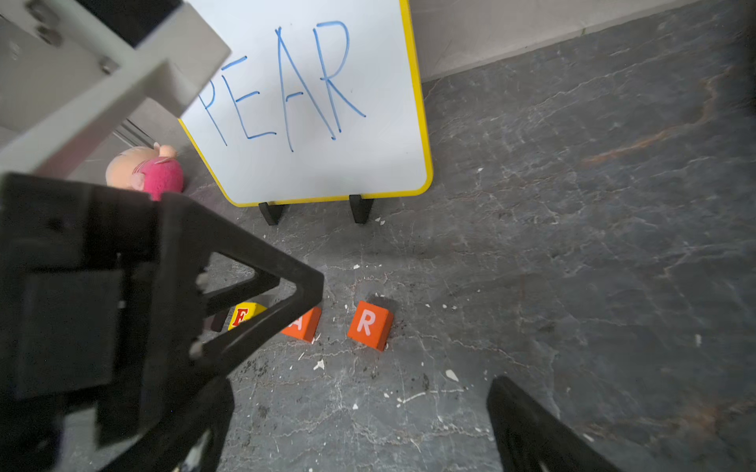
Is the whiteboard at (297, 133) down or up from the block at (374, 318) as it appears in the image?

Up.

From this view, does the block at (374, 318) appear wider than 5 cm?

No.

